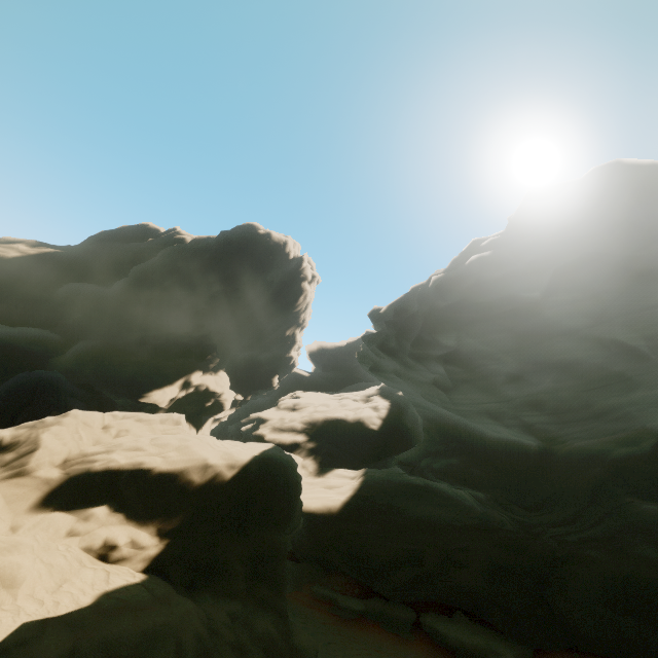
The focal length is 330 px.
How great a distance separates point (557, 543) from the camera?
17.7 metres

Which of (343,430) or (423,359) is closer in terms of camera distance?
(423,359)

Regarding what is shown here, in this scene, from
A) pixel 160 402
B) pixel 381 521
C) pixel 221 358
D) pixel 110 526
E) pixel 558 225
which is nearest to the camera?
pixel 110 526

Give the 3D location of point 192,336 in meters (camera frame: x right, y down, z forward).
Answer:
(-13.64, 0.77, 32.94)

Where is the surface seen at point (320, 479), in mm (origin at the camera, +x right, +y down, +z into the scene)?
(-690, 11896, 25984)

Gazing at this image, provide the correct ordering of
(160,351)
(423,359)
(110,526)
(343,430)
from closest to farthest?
1. (110,526)
2. (423,359)
3. (160,351)
4. (343,430)

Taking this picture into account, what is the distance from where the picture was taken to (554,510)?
1666cm

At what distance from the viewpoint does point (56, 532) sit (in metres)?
6.91

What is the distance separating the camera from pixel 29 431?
9391 mm

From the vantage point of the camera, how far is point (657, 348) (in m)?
11.5

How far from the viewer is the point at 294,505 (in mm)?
10203

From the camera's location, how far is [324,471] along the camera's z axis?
90.0 feet

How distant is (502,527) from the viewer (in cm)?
1828

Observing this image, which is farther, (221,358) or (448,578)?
(221,358)

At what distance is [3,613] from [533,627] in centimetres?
2095

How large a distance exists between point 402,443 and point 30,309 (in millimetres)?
40585

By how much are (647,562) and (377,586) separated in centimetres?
1288

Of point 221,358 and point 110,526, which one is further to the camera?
point 221,358

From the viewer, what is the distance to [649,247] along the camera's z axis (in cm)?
885

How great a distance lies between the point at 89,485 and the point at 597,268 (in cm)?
1428

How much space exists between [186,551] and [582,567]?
61.8 ft

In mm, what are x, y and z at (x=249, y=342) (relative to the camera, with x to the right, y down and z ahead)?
(-10505, 1830, 43375)

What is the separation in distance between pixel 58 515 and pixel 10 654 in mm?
3610
